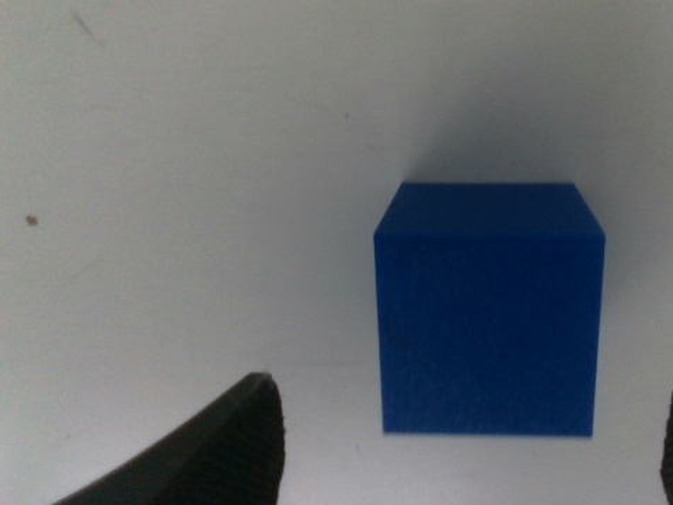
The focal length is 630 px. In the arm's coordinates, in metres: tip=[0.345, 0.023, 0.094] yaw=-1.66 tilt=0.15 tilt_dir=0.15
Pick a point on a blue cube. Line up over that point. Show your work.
Blue cube: pixel (490, 309)
Spot straight below the gripper: (469, 376)
Error right in the image ≈ 0.005 m
Error up in the image ≈ 0.016 m
Image right, in the arm's axes = (cos(yaw), sin(yaw)) = (cos(-1.66), sin(-1.66)) = (-0.089, -0.996)
Image up, in the arm's axes = (-sin(yaw), cos(yaw)) = (0.996, -0.089)
Move = error right * image right + error up * image up = 0.005 * (-0.089, -0.996) + 0.016 * (0.996, -0.089) = (0.015, -0.006) m
Target = tip + move = (0.345, 0.023) + (0.015, -0.006) = (0.360, 0.017) m
Length of the move = sqrt(0.015^2 + (-0.006)^2) = 0.016 m
Lined up before moving (within 0.02 m)? 0.016 < 0.02, so yes
